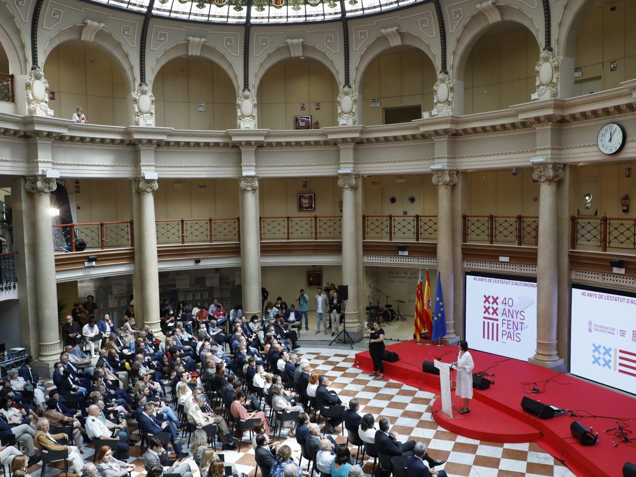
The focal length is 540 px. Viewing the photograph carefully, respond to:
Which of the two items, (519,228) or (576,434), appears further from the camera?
(519,228)

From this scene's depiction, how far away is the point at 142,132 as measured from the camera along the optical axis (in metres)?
18.2

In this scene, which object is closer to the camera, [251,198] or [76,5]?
[76,5]

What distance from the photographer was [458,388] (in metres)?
12.4

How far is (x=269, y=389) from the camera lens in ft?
40.1

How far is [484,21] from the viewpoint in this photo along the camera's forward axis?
16.5 metres

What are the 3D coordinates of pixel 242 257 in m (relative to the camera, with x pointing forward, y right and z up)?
(20.29, -2.81, -0.72)

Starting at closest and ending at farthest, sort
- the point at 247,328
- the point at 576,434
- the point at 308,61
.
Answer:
the point at 576,434 → the point at 247,328 → the point at 308,61

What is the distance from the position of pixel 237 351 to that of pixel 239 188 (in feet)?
24.1

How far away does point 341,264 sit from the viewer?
2049cm

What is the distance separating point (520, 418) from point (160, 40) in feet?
52.7

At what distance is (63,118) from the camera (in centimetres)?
1853

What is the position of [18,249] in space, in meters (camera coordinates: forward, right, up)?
(16.25, -8.85, -0.34)

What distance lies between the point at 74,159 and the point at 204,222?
6091 mm

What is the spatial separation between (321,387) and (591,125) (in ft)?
31.5

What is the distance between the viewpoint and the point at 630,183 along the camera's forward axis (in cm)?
1527

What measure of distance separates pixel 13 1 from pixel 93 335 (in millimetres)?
9885

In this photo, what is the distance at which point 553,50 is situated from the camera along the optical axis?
48.5ft

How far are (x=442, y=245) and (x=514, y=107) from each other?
493 centimetres

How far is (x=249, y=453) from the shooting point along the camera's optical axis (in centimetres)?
1134

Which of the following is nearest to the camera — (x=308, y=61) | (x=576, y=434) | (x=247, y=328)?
(x=576, y=434)

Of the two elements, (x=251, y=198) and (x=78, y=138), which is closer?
(x=78, y=138)

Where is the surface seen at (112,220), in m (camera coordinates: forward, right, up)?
(21.00, -7.86, 0.70)
